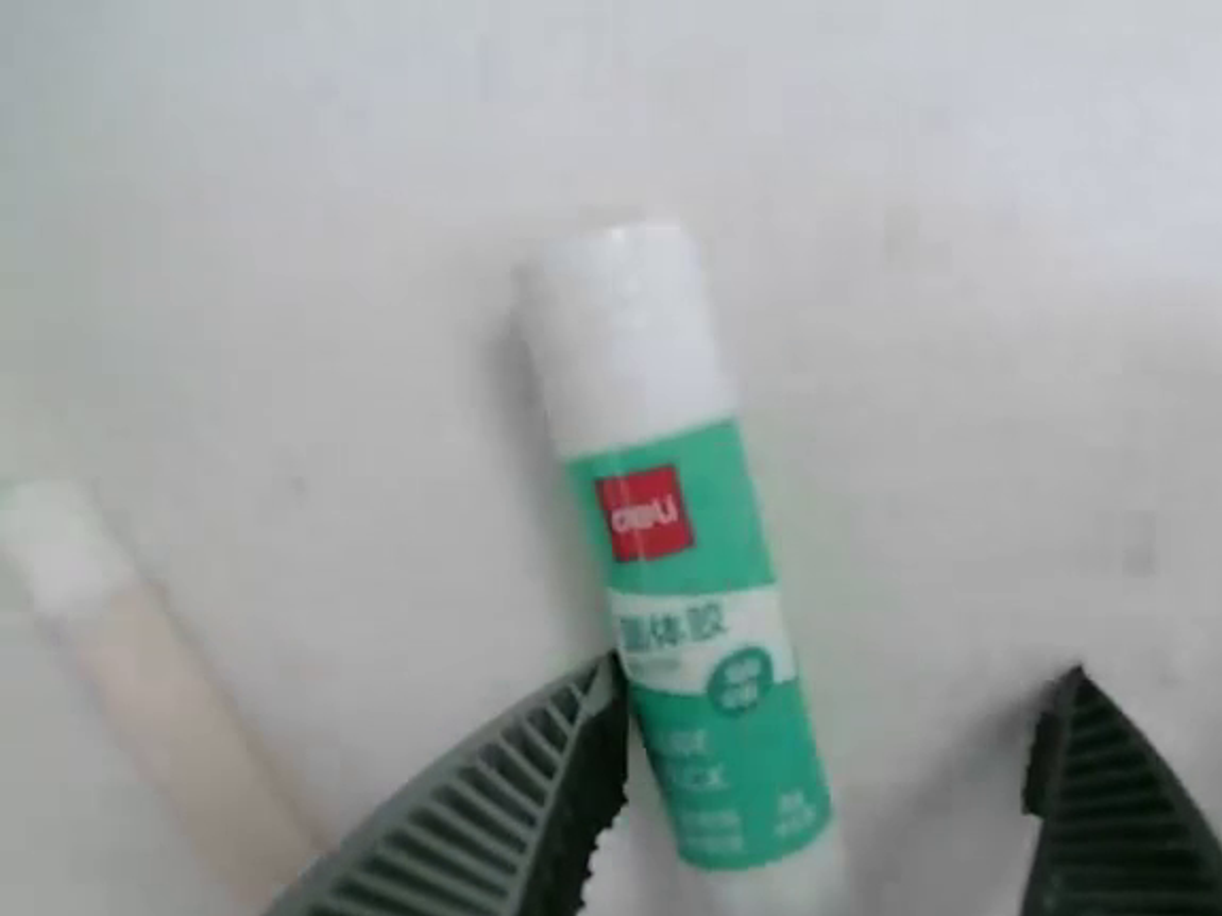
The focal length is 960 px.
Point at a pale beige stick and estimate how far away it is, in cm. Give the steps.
Location: (126, 681)
Edge pixels: (105, 717), (198, 650)
Size in pixels = √((198 - 105)² + (717 - 650)²) = 115 px
Real size ≈ 1.7 cm
Distance from the camera = focal length · real size / size in pixels = 960 · 1.7 / 115 = 14.2 cm
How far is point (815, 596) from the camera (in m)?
0.143
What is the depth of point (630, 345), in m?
0.119
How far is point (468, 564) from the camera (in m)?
0.141
